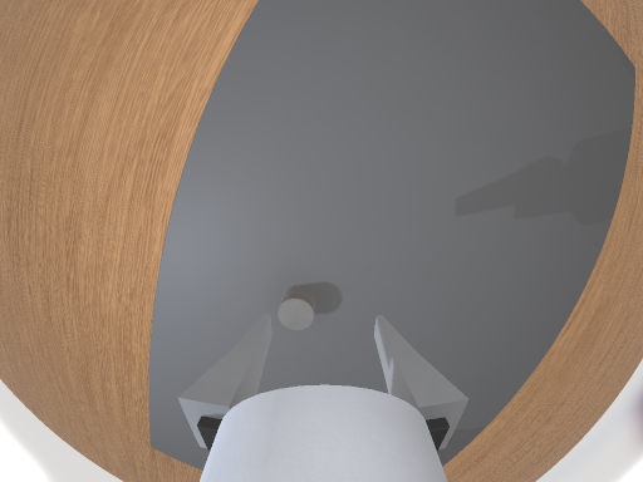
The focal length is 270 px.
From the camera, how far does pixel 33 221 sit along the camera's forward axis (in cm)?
115.7

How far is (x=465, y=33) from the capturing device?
0.835 ft

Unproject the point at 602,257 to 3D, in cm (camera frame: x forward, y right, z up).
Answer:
(116.7, 191.0, -11.5)

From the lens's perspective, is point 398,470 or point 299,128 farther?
point 299,128

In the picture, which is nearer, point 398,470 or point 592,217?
point 398,470

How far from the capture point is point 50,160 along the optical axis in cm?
105.8

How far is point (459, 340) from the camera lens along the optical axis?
36.4cm

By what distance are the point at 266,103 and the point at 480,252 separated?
1.087 feet

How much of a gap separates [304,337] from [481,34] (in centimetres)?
48.9

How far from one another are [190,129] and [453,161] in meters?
1.121

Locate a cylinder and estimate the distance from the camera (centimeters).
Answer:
(297,308), 30.8 centimeters

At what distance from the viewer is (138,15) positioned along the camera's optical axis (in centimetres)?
87.1

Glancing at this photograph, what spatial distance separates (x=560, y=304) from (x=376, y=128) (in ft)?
1.450

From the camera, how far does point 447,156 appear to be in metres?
0.299

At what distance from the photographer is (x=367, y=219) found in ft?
1.050

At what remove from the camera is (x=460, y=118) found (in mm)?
286

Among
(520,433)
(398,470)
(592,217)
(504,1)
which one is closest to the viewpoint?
(398,470)

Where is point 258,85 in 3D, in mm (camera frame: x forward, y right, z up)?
(282, -75, 182)
